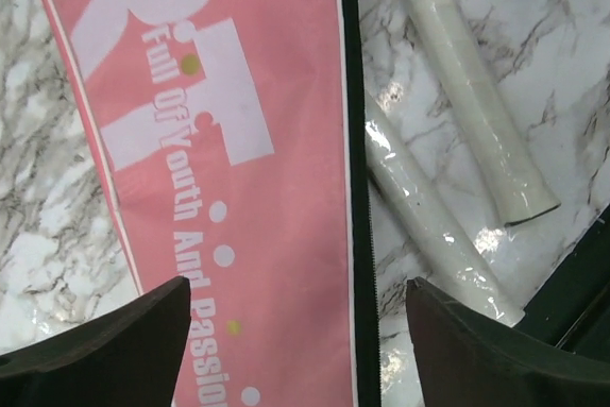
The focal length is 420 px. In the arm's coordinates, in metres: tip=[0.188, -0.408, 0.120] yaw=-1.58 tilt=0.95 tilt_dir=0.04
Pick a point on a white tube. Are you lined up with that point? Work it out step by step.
White tube: at (522, 197)
Spot straight below the gripper: (312, 280)
Gap right in the picture ≈ 0.113 m
Gap up in the picture ≈ 0.045 m
Picture right, in the arm's axes = (cos(yaw), sin(yaw)) = (cos(-1.58), sin(-1.58)) = (-0.009, -1.000)
Picture up, in the arm's axes = (-sin(yaw), cos(yaw)) = (1.000, -0.009)
Move = gap right · picture right + gap up · picture up = 0.113 · (-0.009, -1.000) + 0.045 · (1.000, -0.009) = (0.044, -0.113) m
Target = tip + move = (0.188, -0.408) + (0.044, -0.113) = (0.232, -0.521) m
Distance to move = √(0.044² + (-0.113)²) = 0.121 m
Lined up (within 0.02 m)? 0.121 ≥ 0.02, so no
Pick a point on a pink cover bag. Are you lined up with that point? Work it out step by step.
Pink cover bag: at (218, 85)
Spot straight below the gripper: (312, 280)
Gap right in the picture ≈ -0.052 m
Gap up in the picture ≈ 0.107 m
Picture right, in the arm's axes = (cos(yaw), sin(yaw)) = (cos(-1.58), sin(-1.58)) = (-0.009, -1.000)
Picture up, in the arm's axes = (-sin(yaw), cos(yaw)) = (1.000, -0.009)
Move = gap right · picture right + gap up · picture up = -0.052 · (-0.009, -1.000) + 0.107 · (1.000, -0.009) = (0.107, 0.051) m
Target = tip + move = (0.188, -0.408) + (0.107, 0.051) = (0.295, -0.357) m
Distance to move = √(0.107² + 0.051²) = 0.119 m
Lined up (within 0.02 m)? 0.119 ≥ 0.02, so no
